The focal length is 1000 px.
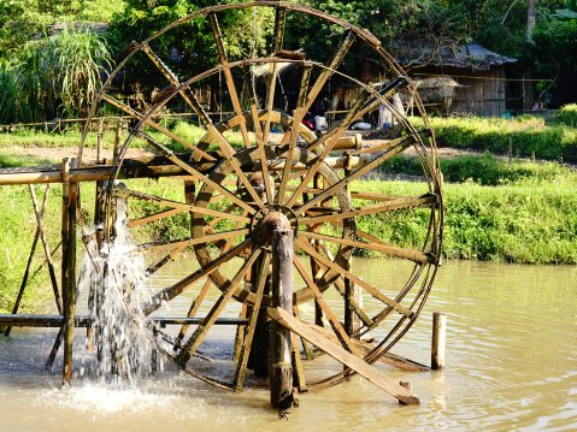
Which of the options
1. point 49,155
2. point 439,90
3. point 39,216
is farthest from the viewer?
point 439,90

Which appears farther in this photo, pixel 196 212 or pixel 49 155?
pixel 49 155

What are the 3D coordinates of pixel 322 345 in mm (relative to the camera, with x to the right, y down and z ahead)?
(285, 1099, 8422)

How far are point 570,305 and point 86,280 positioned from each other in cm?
686

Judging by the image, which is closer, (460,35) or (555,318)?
(555,318)

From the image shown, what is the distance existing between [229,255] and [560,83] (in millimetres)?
29761

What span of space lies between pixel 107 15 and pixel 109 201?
98.9ft

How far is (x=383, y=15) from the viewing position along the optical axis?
33176 mm

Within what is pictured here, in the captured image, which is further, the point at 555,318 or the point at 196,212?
the point at 555,318

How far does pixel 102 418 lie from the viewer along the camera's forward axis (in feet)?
27.5

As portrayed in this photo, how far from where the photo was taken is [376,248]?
9.02 meters

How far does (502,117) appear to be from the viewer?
110ft

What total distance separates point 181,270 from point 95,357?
576 cm

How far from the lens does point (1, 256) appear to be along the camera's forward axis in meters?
11.5

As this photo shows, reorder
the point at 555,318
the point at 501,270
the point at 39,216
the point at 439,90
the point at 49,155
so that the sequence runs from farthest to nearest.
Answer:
the point at 439,90, the point at 49,155, the point at 501,270, the point at 555,318, the point at 39,216

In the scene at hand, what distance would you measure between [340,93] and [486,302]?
67.6ft

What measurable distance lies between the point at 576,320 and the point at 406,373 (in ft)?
12.2

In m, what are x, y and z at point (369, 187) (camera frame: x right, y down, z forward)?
(1.61, -0.58, 19.86)

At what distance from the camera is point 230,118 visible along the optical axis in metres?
9.63

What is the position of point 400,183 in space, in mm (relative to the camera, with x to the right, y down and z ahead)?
(2329, -676, 20712)

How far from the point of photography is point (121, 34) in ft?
105

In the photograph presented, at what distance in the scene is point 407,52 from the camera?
33513 millimetres

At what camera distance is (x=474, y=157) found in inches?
963
